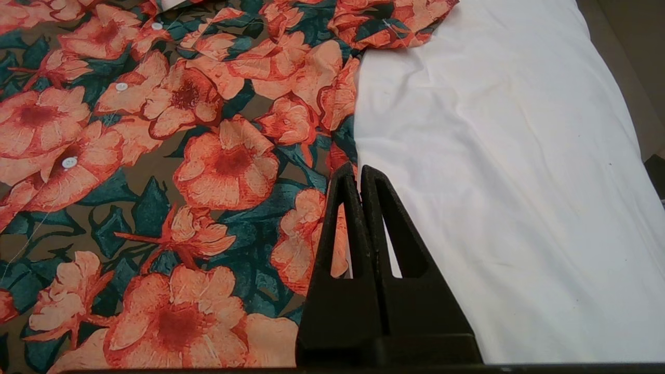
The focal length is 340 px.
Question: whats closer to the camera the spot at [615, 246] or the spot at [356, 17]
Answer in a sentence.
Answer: Of the two, the spot at [615, 246] and the spot at [356, 17], the one nearest the camera is the spot at [615, 246].

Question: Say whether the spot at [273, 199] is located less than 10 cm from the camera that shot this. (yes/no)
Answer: No

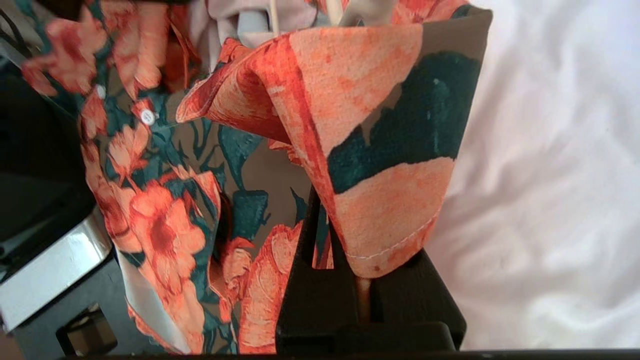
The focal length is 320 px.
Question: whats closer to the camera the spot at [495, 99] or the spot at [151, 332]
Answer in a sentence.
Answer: Of the two, the spot at [495, 99] and the spot at [151, 332], the one nearest the camera is the spot at [495, 99].

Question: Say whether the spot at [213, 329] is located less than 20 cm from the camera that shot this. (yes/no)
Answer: No

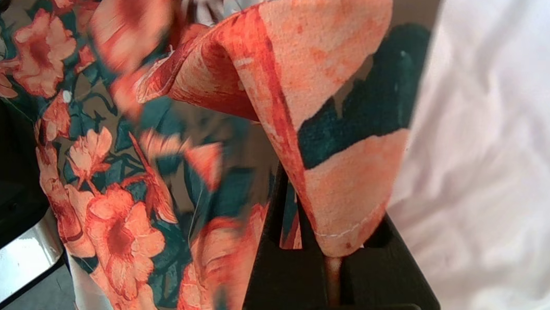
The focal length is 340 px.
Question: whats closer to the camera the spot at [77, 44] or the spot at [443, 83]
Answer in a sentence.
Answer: Of the two, the spot at [77, 44] and the spot at [443, 83], the one nearest the camera is the spot at [443, 83].

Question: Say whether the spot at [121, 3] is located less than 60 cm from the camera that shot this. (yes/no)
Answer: Yes

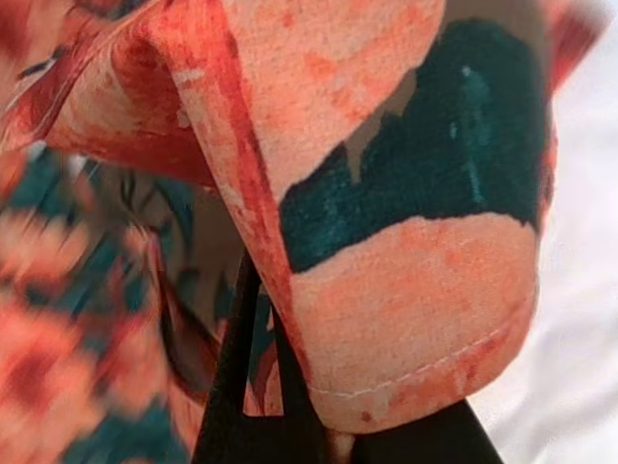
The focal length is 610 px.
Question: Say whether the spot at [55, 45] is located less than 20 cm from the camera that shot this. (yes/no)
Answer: No

